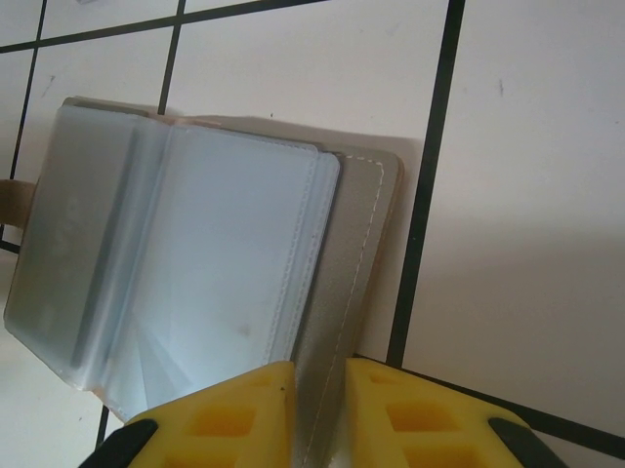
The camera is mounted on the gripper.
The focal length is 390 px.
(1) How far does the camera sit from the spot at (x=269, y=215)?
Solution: 10.0 centimetres
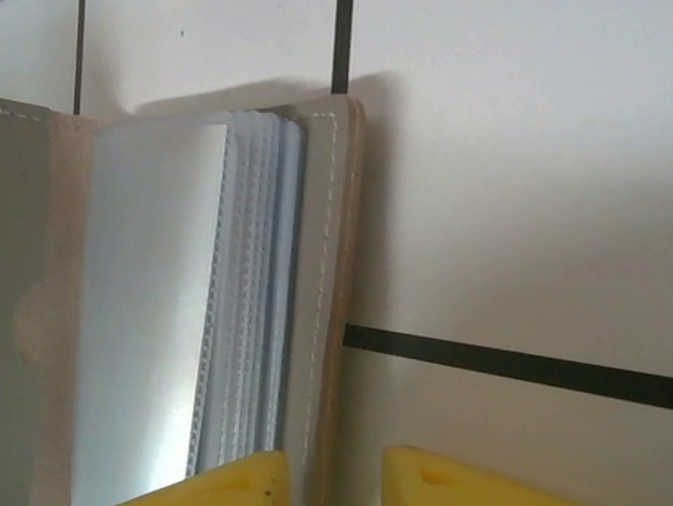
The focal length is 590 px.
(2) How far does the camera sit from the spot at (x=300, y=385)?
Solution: 9.9 centimetres
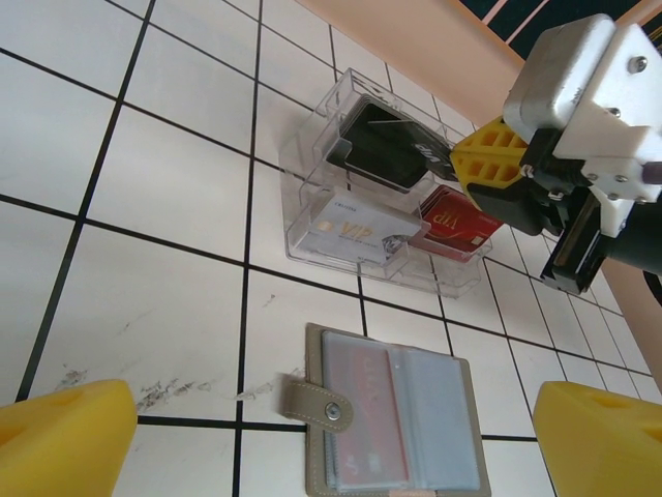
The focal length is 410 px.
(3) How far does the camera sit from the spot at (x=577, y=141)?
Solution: 13.9 centimetres
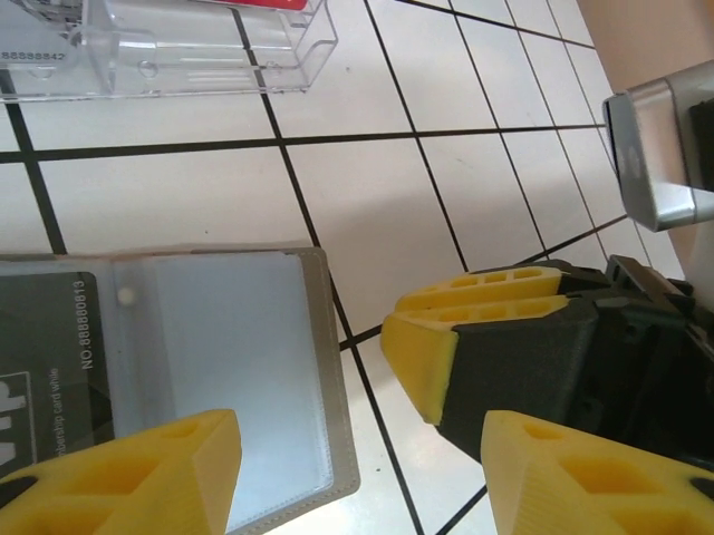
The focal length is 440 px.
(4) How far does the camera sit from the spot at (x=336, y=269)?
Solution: 20.9 centimetres
